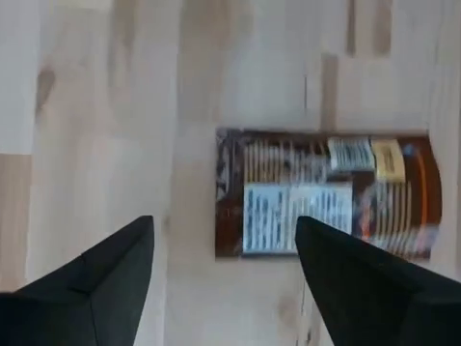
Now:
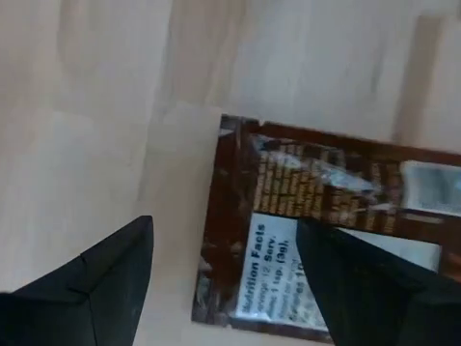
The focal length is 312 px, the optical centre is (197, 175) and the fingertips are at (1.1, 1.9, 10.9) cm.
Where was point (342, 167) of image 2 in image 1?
[292, 150]
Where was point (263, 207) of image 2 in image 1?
[250, 179]
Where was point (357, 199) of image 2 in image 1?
[303, 167]
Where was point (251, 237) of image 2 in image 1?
[245, 199]
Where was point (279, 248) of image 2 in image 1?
[263, 204]
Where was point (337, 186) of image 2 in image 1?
[291, 161]
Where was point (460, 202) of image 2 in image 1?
[360, 162]
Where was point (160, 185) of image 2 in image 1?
[183, 178]
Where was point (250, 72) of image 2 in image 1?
[231, 99]
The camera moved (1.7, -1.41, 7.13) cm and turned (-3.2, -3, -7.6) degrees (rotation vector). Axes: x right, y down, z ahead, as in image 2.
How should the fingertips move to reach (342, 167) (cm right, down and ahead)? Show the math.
Same point in image 1: (292, 150)
Lens distortion: small
With the camera's turn undone = (292, 150) rotated by (3.2, 3, 7.6) degrees = (314, 146)
Disparity in x = 314 - 342 = -28 px
Pixels from centre = 314 - 197 = 117 px
Depth = (focal length * move right - pixels from centre * move ahead) / disparity = (312 * 1.7 - 117 * 7.13) / (-28) = (530.4 - 834.21) / (-28) = -303.81 / (-28) = 10.9 cm
Right of the camera = (x - centre x) * depth / focal length = (342 - 197) * 10.9 / 312 = 5.1 cm
Down from the camera = (y - centre y) * depth / focal length = (167 - 175) * 10.9 / 312 = -0.3 cm
From the fingertips = (right, down, depth) - fingertips = (5.1, -0.3, 10.9) - (1.1, 1.9, 10.9) = (4.0, -2.2, 0.0) cm
If I closed now, would that point be between the fingertips? no
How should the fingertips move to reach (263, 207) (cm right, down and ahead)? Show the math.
Same point in image 1: (250, 179)
Lens distortion: small
With the camera's turn undone = (250, 179) rotated by (3.2, 3, 7.6) degrees = (267, 170)
Disparity in y = 170 - 207 = -37 px
Pixels from centre = 170 - 175 = -5 px
Depth = (focal length * move down - pixels from centre * move ahead) / disparity = (312 * (-1.41) - (-5) * 7.13) / (-37) = (-439.92 - (-35.65)) / (-37) = -404.27 / (-37) = 10.9 cm
Right of the camera = (x - centre x) * depth / focal length = (263 - 197) * 10.9 / 312 = 2.3 cm
Down from the camera = (y - centre y) * depth / focal length = (207 - 175) * 10.9 / 312 = 1.1 cm
From the fingertips = (right, down, depth) - fingertips = (2.3, 1.1, 10.9) - (1.1, 1.9, 10.9) = (1.2, -0.8, 0.0) cm
If I closed now, would that point be between the fingertips? yes
